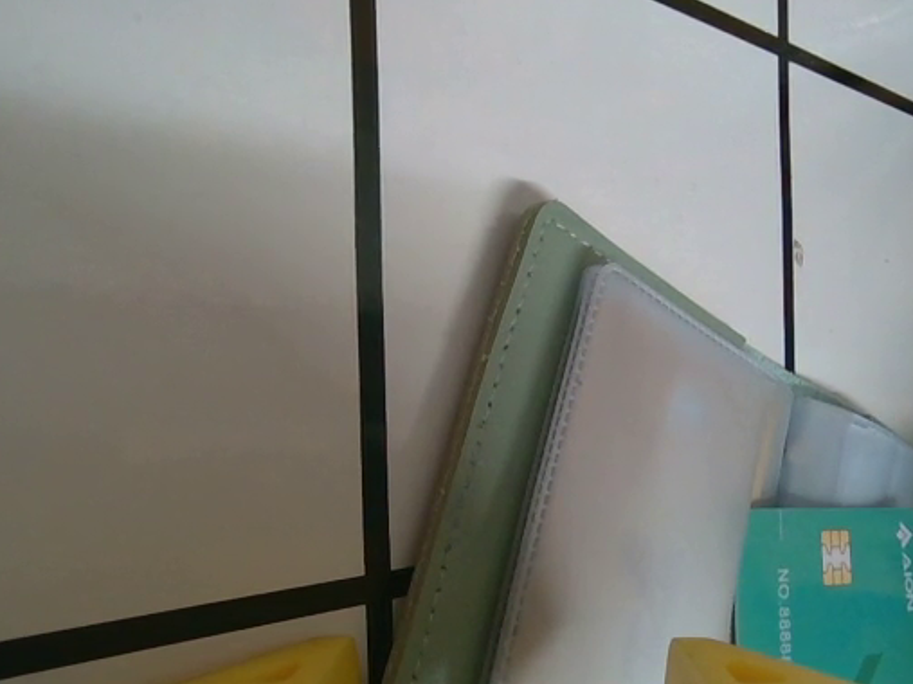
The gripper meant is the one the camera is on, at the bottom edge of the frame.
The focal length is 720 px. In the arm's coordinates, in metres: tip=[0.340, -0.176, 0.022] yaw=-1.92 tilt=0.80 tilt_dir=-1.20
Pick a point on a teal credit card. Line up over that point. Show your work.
Teal credit card: pixel (831, 598)
Spot straight below the gripper: (490, 660)
Offset right in the picture: about 0.077 m
Offset up in the picture: about -0.002 m
Picture right, in the arm's axes = (cos(yaw), sin(yaw)) = (cos(-1.92), sin(-1.92)) = (-0.342, -0.940)
Picture up, in the arm's axes = (-sin(yaw), cos(yaw)) = (0.940, -0.342)
Move = offset right * picture right + offset up * picture up = 0.077 * (-0.342, -0.940) + (-0.002) * (0.940, -0.342) = (-0.028, -0.072) m
New position = tip + move = (0.340, -0.176) + (-0.028, -0.072) = (0.312, -0.248) m
Distance to move = sqrt((-0.028)^2 + (-0.072)^2) = 0.077 m
Already lined up (within 0.02 m)? 0.077 >= 0.02, so no
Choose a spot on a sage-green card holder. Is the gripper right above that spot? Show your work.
Sage-green card holder: pixel (506, 515)
Spot straight below the gripper: (490, 660)
Offset right in the picture: about 0.005 m
Offset up in the picture: about 0.019 m
Picture right, in the arm's axes = (cos(yaw), sin(yaw)) = (cos(-1.92), sin(-1.92)) = (-0.342, -0.940)
Picture up, in the arm's axes = (-sin(yaw), cos(yaw)) = (0.940, -0.342)
Move = offset right * picture right + offset up * picture up = 0.005 * (-0.342, -0.940) + 0.019 * (0.940, -0.342) = (0.016, -0.011) m
New position = tip + move = (0.340, -0.176) + (0.016, -0.011) = (0.356, -0.187) m
Distance to move = sqrt(0.016^2 + (-0.011)^2) = 0.019 m
Lined up (within 0.02 m)? 0.019 < 0.02, so yes
